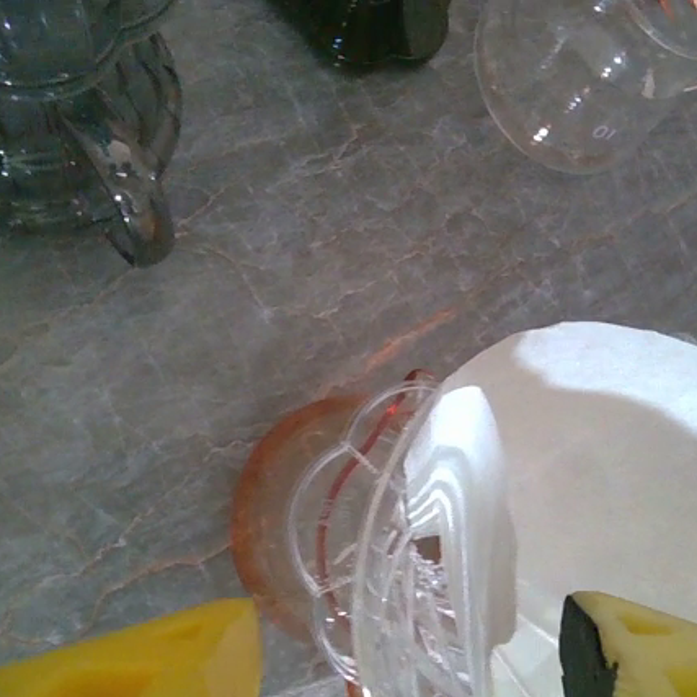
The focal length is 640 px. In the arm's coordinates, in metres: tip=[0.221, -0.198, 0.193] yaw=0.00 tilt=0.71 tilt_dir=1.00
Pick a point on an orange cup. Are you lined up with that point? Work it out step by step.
Orange cup: pixel (273, 524)
Where the gripper would land if it went straight down: (226, 530)
Error right in the image ≈ 0.019 m
Error up in the image ≈ 0.002 m
Image right, in the arm's axes = (cos(yaw), sin(yaw)) = (cos(0.00), sin(0.00)) = (1.000, 0.000)
Image up, in the arm's axes = (-sin(yaw), cos(yaw)) = (0.000, 1.000)
Move = error right × image right + error up × image up = 0.019 × (1.000, 0.000) + 0.002 × (0.000, 1.000) = (0.019, 0.002) m
Goal = tip + move = (0.221, -0.198) + (0.019, 0.002) = (0.240, -0.196) m
Distance to move = √(0.019² + 0.002²) = 0.019 m
Lined up (within 0.02 m)? 0.019 < 0.02, so yes
